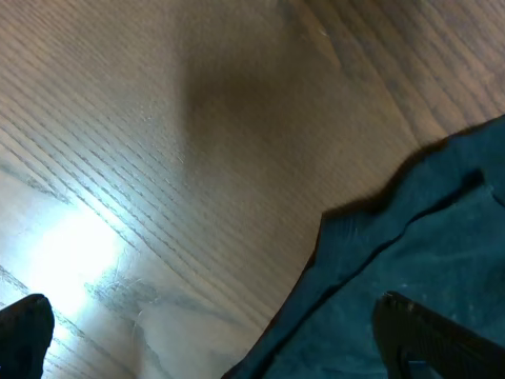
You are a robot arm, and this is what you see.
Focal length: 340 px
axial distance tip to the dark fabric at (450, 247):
5.5 in.
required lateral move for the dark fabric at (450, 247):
Right.
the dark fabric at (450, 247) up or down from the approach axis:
Down.
